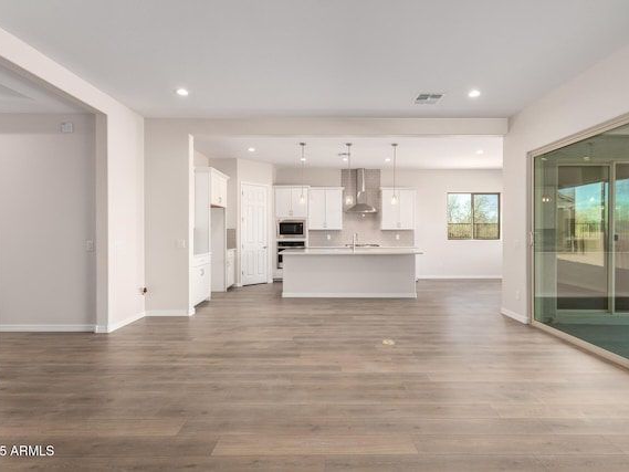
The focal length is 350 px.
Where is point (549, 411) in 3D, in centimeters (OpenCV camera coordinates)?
(160, 119, 233)

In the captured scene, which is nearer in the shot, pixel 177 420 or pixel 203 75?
pixel 177 420

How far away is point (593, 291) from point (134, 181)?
5790mm

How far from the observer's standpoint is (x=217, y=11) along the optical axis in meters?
2.69

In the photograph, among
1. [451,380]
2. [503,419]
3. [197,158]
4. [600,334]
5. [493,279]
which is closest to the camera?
[503,419]

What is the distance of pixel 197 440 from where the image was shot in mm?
2098

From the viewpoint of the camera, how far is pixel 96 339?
164 inches

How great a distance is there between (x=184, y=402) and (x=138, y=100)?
3757mm

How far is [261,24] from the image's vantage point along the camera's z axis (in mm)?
2855

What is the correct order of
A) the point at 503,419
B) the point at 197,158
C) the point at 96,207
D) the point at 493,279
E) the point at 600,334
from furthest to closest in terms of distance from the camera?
the point at 493,279 → the point at 197,158 → the point at 96,207 → the point at 600,334 → the point at 503,419

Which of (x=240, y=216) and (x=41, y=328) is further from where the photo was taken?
(x=240, y=216)

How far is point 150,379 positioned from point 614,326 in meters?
4.27

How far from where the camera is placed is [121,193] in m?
4.75

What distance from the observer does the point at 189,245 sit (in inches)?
210

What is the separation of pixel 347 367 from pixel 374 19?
2.92 metres

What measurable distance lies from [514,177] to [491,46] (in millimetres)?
2424

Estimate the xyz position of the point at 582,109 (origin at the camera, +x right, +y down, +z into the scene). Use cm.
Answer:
(283, -133, 361)

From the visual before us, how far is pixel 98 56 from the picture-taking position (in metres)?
3.46

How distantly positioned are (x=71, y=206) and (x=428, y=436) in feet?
15.6

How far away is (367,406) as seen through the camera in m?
2.45

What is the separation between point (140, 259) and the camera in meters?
5.21

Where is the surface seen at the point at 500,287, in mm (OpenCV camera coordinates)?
(4072, 1137, 7553)

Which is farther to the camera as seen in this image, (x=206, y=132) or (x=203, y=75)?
(x=206, y=132)
